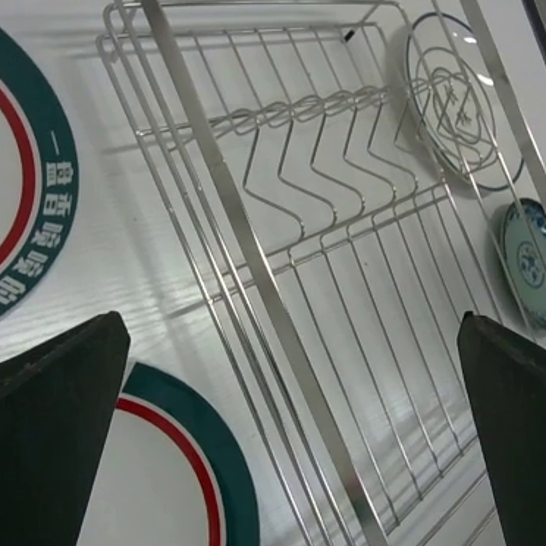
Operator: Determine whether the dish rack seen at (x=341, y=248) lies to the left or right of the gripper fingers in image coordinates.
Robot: right
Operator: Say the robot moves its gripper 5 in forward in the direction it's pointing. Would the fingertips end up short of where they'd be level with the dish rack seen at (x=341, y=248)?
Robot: yes
